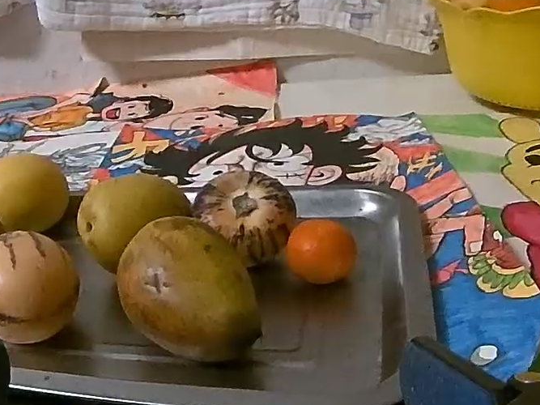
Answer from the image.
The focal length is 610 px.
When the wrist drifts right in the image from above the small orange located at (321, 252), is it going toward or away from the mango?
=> away from
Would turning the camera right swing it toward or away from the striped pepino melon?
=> away from
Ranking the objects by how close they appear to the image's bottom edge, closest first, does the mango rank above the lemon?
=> yes
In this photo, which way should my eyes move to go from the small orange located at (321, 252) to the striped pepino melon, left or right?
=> left
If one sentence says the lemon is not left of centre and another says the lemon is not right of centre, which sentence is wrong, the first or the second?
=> the first
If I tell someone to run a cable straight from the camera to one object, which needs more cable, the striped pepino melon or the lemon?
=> the lemon
